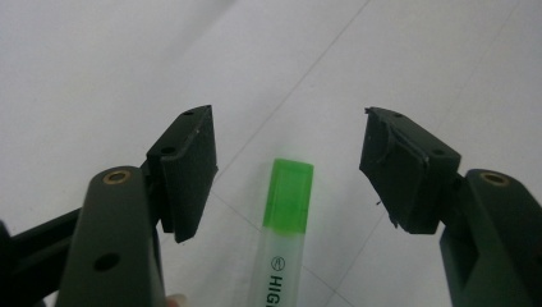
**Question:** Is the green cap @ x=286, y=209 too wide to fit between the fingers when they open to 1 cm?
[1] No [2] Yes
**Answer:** [2]

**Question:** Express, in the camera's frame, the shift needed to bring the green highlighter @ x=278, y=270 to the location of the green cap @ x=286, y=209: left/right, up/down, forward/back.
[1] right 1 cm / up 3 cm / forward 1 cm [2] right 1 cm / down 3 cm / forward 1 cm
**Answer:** [1]

